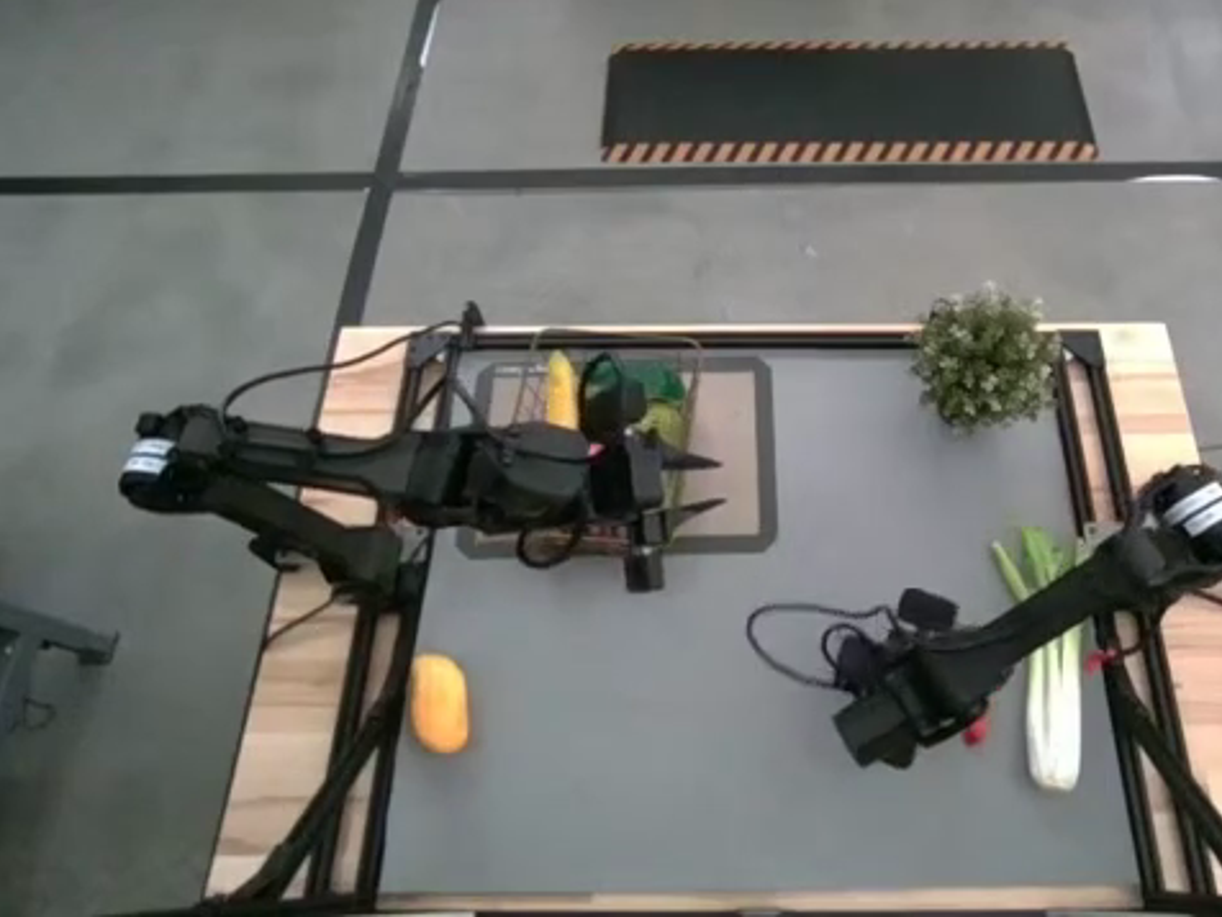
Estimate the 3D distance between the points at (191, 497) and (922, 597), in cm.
70.0
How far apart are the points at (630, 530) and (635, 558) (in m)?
0.032
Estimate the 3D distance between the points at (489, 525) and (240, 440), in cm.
20.5
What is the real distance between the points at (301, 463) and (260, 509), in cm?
17.8
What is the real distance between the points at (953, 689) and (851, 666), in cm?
16.9
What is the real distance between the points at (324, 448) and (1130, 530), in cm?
64.9
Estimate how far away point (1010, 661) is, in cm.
68.5
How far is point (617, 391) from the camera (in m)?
0.717
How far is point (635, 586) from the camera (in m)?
0.696
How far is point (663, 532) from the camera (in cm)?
71.5
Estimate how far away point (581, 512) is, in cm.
68.1
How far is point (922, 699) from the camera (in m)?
0.742
